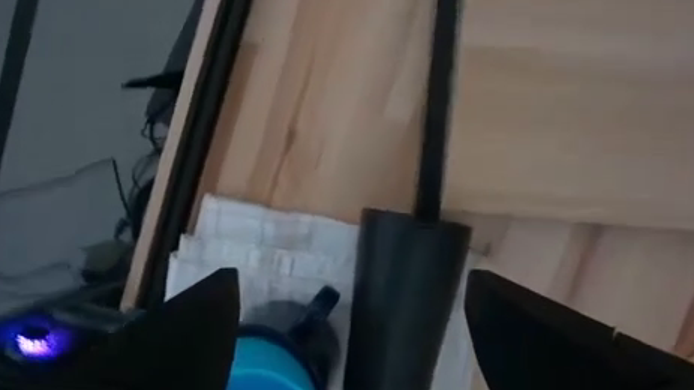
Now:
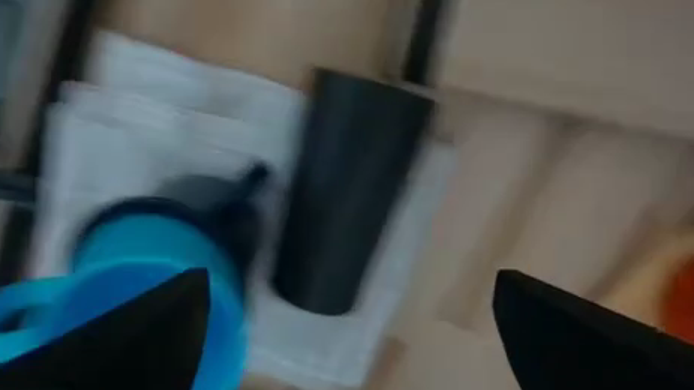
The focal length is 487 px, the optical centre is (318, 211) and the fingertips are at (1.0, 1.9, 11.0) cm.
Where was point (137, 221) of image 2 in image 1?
[236, 343]
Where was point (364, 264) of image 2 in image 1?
[429, 371]
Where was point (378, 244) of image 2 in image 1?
[440, 352]
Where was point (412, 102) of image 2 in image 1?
[449, 229]
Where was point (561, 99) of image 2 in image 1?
[570, 210]
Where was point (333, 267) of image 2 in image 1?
[398, 373]
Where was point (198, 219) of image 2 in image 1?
[281, 339]
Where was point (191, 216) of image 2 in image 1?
[274, 337]
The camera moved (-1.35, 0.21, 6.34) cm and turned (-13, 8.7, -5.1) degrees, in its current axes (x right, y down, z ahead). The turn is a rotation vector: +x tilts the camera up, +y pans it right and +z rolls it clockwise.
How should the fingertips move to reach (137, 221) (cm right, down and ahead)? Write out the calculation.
Same point in image 1: (236, 343)
Lens distortion: small, but the shift is too small to rely on once the turn is undone
Depth by eye ~ 24.0 cm
Right of the camera = (x - centre x) * depth / focal length = (137 - 318) * 24.0 / 487 = -8.9 cm
Down from the camera = (y - centre y) * depth / focal length = (221 - 211) * 24.0 / 487 = 0.5 cm
Offset = (right, down, depth) - fingertips = (-8.9, 0.5, 24.0) - (1.0, 1.9, 11.0) = (-9.9, -1.4, 13.0) cm
Between the fingers? no
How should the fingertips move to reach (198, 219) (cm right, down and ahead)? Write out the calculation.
Same point in image 1: (281, 339)
Lens distortion: small
With the camera's turn undone = (281, 339) rotated by (13, -8.7, 5.1) degrees = (201, 220)
Shift in x = 201 - 198 = 3 px, too small to triangulate
Depth by eye ~ 26.0 cm
Right of the camera = (x - centre x) * depth / focal length = (198 - 318) * 26.0 / 487 = -6.4 cm
Down from the camera = (y - centre y) * depth / focal length = (219 - 211) * 26.0 / 487 = 0.4 cm
Offset = (right, down, depth) - fingertips = (-6.4, 0.4, 26.0) - (1.0, 1.9, 11.0) = (-7.4, -1.5, 15.0) cm
Between the fingers? no
